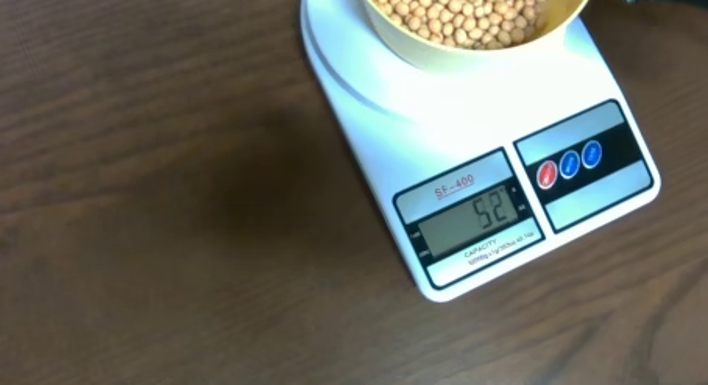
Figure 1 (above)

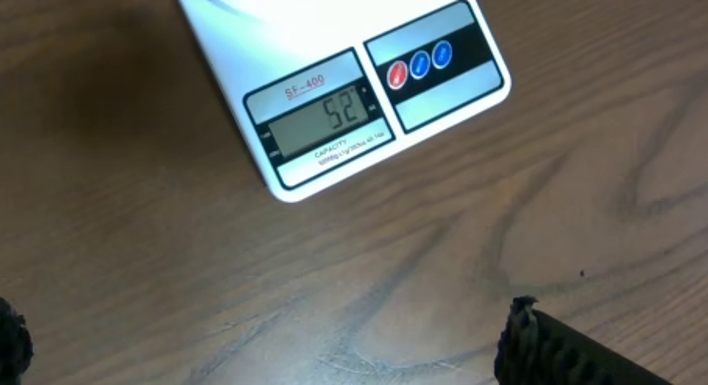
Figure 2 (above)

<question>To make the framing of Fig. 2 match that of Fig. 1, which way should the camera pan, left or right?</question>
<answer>left</answer>
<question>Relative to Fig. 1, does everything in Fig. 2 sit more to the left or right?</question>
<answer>left</answer>
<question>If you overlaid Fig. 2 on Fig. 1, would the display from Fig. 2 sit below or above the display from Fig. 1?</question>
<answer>above</answer>
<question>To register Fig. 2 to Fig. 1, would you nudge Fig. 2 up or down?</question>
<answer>down</answer>
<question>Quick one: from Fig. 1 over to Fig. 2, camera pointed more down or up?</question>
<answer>down</answer>
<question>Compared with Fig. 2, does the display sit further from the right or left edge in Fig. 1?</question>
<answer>left</answer>
